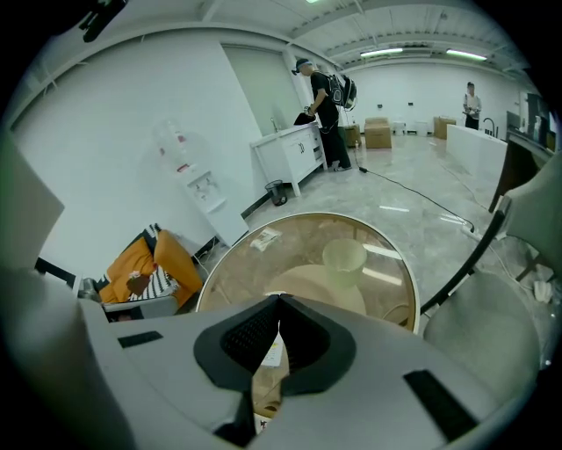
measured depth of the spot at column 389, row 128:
1.9 metres.
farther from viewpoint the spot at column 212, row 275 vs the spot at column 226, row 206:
The spot at column 226, row 206.
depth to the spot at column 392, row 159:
1.7 metres.
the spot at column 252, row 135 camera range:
1.5 metres.
